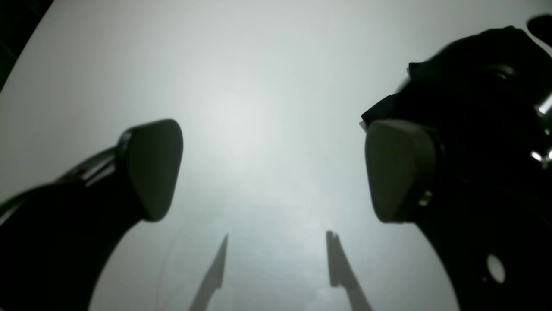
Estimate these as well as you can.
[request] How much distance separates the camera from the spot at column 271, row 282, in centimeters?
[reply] The spot at column 271, row 282 sits about 22.1 cm away.
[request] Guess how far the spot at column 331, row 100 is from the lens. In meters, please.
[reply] 0.305 m from the camera.
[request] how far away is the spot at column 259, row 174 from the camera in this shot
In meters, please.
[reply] It's 0.272 m away.
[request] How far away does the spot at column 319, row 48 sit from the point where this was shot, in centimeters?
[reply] About 35.1 cm from the camera.
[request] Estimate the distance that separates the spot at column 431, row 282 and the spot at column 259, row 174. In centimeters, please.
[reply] My estimate is 19.4 cm.
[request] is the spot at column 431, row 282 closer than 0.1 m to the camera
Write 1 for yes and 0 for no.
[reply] 0
